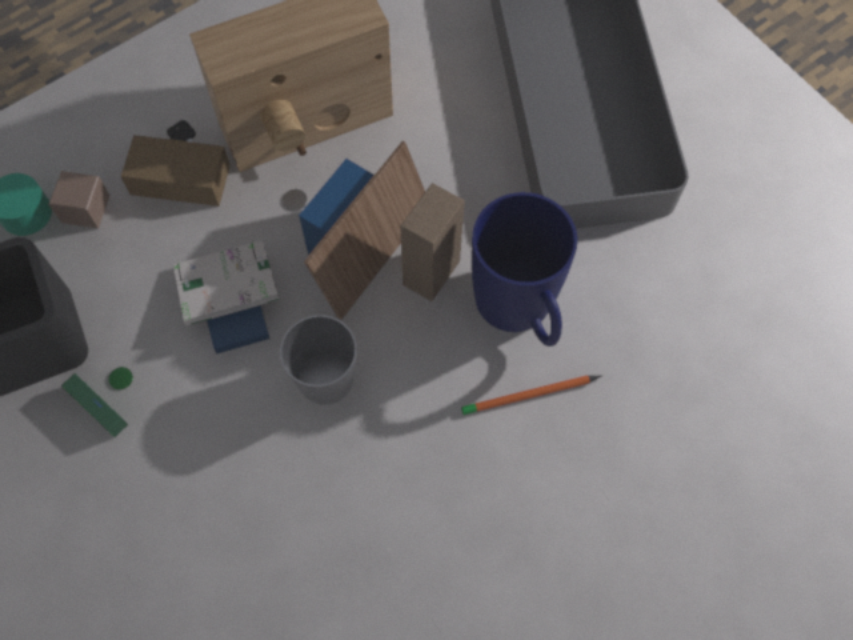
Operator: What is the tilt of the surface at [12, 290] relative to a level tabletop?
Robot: Approximately 90 degrees
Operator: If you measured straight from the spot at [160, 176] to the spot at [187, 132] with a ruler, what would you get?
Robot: Approximately 81 mm
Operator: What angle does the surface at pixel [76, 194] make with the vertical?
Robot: Approximately 90 degrees
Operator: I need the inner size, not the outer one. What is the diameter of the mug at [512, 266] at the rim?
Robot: Approximately 83 mm
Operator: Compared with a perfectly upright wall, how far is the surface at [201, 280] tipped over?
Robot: Approximately 74 degrees
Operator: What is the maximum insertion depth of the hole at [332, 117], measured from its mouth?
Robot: Approximately 4 mm
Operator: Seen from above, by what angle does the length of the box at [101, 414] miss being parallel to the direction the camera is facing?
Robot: Approximately 49 degrees
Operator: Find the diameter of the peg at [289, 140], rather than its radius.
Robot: Approximately 32 mm
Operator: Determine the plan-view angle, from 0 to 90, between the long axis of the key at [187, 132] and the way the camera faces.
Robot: Approximately 40 degrees
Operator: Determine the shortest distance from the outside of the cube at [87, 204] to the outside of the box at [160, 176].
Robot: Approximately 20 mm
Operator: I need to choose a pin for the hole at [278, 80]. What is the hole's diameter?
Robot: Approximately 15 mm
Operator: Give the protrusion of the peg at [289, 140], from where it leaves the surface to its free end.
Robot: Approximately 36 mm
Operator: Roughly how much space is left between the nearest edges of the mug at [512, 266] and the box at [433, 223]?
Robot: Approximately 18 mm
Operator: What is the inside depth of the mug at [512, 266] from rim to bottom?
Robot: Approximately 111 mm
